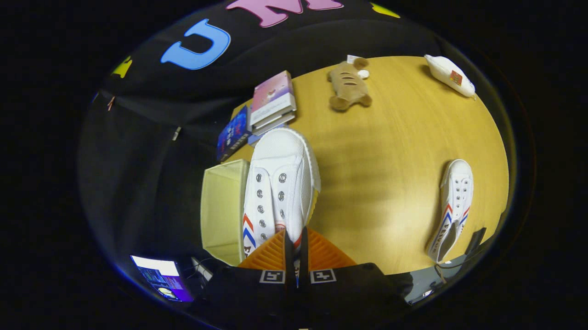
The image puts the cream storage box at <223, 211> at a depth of 42.7 cm.
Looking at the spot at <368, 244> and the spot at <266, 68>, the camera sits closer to the spot at <368, 244>.
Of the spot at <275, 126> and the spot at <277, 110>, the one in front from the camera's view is the spot at <277, 110>.
